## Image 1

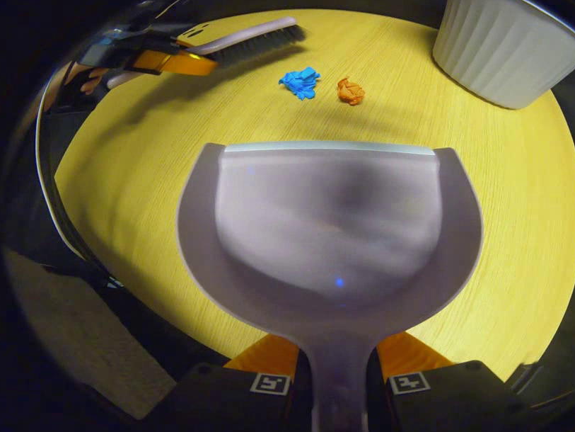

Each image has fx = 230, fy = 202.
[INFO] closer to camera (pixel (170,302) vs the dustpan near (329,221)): dustpan near (329,221)
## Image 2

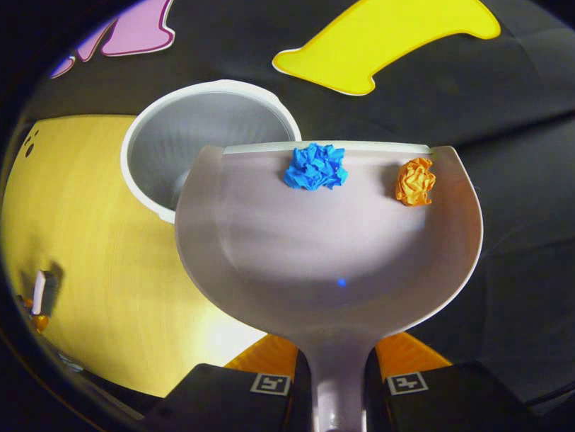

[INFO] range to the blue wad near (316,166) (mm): 163
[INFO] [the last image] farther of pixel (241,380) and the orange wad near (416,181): orange wad near (416,181)
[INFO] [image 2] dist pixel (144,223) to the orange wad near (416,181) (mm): 447
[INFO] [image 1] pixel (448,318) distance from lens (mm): 147
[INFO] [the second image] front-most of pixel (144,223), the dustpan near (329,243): dustpan near (329,243)
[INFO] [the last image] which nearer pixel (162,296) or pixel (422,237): pixel (422,237)
